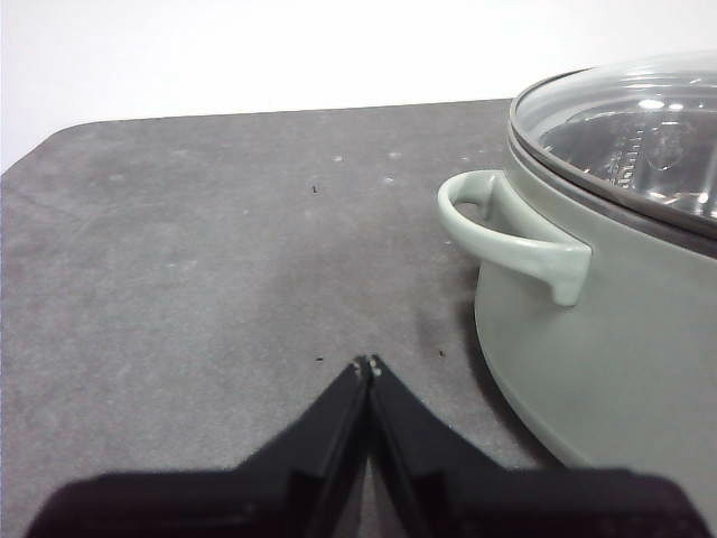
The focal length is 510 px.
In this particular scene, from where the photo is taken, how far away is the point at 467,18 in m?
0.709

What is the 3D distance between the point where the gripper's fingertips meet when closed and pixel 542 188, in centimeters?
10.8

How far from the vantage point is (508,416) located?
10.49 inches

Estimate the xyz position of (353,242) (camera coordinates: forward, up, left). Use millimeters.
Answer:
(419, 22, 11)

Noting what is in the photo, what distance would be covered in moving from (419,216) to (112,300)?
0.254 m

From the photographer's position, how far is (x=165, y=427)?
0.873ft

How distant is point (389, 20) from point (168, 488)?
2.436 ft

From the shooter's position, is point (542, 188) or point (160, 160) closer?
point (542, 188)

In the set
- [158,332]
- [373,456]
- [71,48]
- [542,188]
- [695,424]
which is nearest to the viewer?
[373,456]

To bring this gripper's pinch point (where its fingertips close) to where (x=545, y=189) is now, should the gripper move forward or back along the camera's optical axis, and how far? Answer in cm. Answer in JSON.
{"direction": "forward", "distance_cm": 6.0}

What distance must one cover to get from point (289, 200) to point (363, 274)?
0.489 feet

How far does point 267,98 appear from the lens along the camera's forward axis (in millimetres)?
740

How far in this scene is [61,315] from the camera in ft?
1.137

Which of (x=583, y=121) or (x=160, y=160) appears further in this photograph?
(x=160, y=160)

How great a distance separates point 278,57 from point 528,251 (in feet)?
2.067

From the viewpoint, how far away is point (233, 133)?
65.8 cm

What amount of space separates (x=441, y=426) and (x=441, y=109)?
68.2 cm

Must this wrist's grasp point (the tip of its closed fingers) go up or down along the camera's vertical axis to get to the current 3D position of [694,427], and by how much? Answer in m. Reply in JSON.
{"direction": "down", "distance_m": 0.026}

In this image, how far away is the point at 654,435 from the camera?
0.593 ft

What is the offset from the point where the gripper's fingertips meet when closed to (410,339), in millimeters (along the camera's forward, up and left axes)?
(186, -17, -27)

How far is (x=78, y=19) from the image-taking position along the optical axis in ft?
2.176

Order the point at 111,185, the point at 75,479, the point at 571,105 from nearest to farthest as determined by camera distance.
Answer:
the point at 75,479, the point at 571,105, the point at 111,185

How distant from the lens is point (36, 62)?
2.247ft

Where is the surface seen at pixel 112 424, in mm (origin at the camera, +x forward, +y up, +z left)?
(268, -81, 133)

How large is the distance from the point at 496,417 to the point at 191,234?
29.7cm

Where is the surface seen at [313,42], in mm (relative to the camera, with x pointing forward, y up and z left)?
(706, 315, 74)

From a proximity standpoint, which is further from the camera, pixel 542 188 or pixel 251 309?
pixel 251 309
